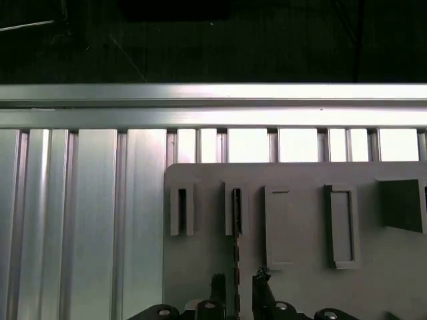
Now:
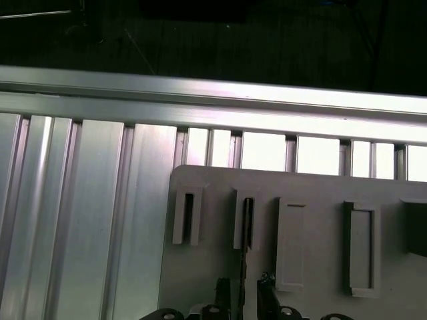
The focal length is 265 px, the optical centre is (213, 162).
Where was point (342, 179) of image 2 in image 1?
[320, 165]
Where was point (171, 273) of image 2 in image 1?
[172, 263]
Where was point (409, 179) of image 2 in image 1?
[382, 159]
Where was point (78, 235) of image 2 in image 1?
[83, 236]
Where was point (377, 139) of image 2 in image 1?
[351, 126]
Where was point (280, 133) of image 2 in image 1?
[262, 127]
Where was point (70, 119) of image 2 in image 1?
[66, 130]
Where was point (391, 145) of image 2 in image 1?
[364, 130]
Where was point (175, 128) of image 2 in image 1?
[164, 130]
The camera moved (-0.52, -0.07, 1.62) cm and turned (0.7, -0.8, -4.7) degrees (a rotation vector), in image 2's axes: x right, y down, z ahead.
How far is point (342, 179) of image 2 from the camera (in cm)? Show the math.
Match in image 1: (320, 165)
Lens distortion: small
Without the rotation = (320, 165) rotated by (-0.7, 0.8, 4.7) degrees = (324, 177)
Parallax in x = 324 - 342 = -18 px
Pixels from centre = 324 - 213 = 111 px
Depth = (focal length · move right - pixels from centre · move ahead) / parallax = (265 · (-0.52) - 111 · 1.62) / (-18) = (-137.8 - 179.82) / (-18) = -317.62 / (-18) = 17.6 cm
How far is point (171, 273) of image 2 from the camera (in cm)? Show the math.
Match in image 1: (172, 263)
Lens distortion: small
Without the rotation = (172, 263) rotated by (-0.7, 0.8, 4.7) degrees = (167, 263)
Parallax in y = 263 - 273 = -10 px
Pixels from centre = 263 - 162 = 101 px
Depth = (focal length · move down - pixels from centre · move ahead) / parallax = (265 · (-0.07) - 101 · 1.62) / (-10) = (-18.55 - 163.62) / (-10) = -182.17 / (-10) = 18.2 cm
